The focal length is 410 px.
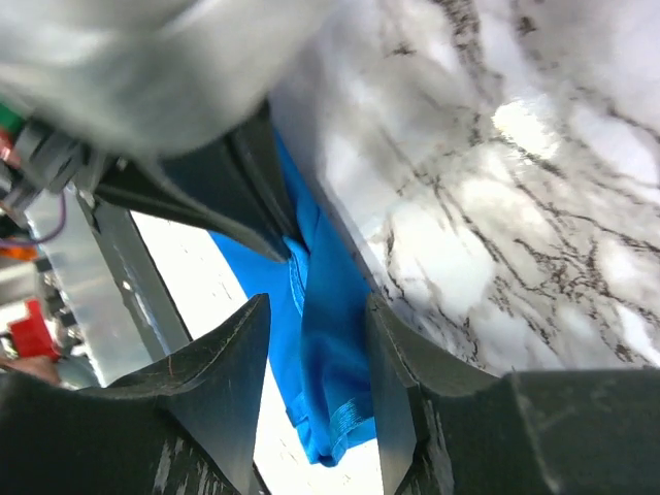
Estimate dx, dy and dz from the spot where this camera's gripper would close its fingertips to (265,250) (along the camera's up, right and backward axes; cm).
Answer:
(1.9, -2.1, -1.6)

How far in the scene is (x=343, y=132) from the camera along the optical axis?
149 millimetres

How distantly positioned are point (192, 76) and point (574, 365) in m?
0.121

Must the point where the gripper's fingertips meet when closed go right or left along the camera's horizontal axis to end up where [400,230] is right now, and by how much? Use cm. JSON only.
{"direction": "right", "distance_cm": 3.0}

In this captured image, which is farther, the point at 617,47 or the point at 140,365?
the point at 140,365

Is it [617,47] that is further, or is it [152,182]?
[152,182]

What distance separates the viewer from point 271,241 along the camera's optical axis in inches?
6.15

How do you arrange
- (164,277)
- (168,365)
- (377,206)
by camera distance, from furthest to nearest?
(164,277), (377,206), (168,365)

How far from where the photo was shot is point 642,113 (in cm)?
8.7

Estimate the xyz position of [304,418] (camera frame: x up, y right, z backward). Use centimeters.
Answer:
(-7.6, -1.3, -18.2)

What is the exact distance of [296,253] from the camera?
166 millimetres

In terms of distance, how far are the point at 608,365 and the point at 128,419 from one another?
0.116 meters

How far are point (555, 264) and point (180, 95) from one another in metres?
0.100

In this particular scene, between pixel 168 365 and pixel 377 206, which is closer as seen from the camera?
pixel 168 365

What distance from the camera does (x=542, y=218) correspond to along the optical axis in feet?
0.355

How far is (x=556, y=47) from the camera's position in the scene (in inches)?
3.70

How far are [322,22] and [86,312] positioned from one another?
2.269 feet

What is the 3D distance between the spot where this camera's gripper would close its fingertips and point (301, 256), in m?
0.024

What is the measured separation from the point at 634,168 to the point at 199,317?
11.38 inches

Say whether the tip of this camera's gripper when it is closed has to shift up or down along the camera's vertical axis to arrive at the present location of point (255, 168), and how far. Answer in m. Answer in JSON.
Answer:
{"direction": "up", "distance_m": 0.045}

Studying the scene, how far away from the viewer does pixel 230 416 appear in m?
0.086

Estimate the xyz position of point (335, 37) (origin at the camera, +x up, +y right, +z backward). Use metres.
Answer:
(0.073, 0.001, -0.138)

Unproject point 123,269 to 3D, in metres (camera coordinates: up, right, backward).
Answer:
(-0.021, -0.215, -0.413)

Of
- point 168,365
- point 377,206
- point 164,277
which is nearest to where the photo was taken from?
point 168,365

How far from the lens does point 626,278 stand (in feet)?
0.322

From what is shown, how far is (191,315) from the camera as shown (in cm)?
32.4

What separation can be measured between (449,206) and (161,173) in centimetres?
8.4
